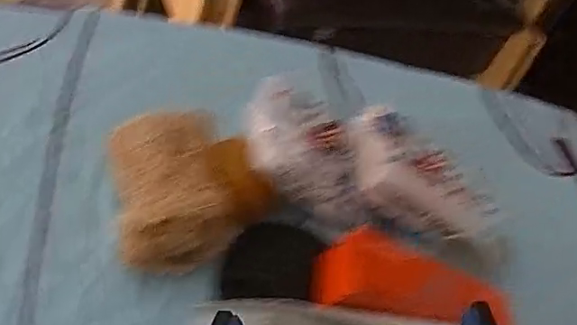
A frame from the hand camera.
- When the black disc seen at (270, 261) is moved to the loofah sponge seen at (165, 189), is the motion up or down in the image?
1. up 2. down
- 1. up
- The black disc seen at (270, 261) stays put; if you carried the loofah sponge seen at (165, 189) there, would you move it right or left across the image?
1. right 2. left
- 1. right
